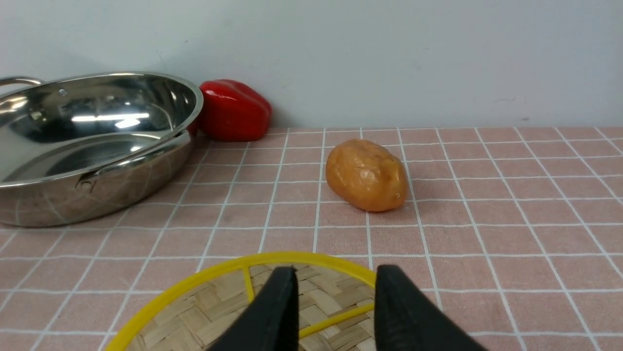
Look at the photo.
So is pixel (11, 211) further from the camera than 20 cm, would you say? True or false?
True.
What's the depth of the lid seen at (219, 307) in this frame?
28.5 cm.
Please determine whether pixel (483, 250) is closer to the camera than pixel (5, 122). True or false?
True.
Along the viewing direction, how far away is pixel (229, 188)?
45.8 cm.
